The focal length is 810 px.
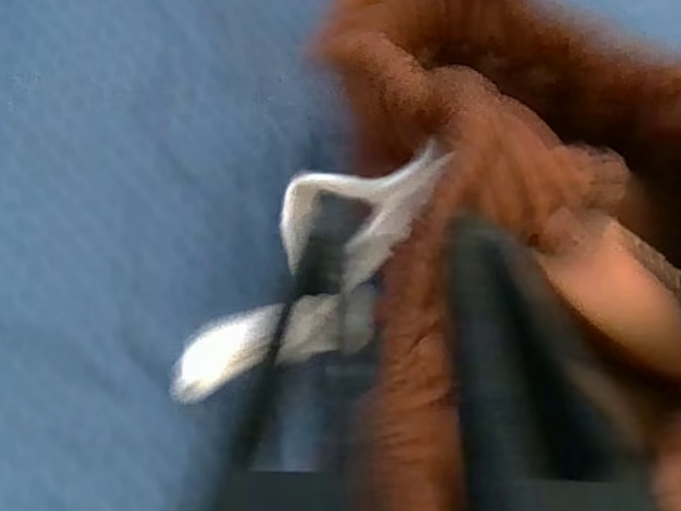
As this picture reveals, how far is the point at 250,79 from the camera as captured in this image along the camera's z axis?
1.011 ft

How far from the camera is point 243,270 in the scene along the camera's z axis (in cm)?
29.2

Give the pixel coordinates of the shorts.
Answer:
(527, 169)

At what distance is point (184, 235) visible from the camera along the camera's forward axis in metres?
0.287

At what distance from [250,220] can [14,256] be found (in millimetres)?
82

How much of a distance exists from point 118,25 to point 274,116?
0.065 metres

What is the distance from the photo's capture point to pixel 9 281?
26.2 centimetres

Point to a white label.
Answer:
[391,218]

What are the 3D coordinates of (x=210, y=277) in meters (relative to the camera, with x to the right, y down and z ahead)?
(-0.046, 0.008, 0.287)

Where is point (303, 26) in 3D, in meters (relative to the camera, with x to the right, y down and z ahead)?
(-0.015, -0.090, 0.320)

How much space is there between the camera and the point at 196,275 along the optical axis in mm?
285

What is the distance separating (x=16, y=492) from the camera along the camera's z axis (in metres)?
0.248

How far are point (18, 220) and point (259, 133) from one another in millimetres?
92

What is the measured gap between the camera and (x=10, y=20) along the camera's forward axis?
0.925 ft

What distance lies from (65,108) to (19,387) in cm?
9.7

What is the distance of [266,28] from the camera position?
1.033ft
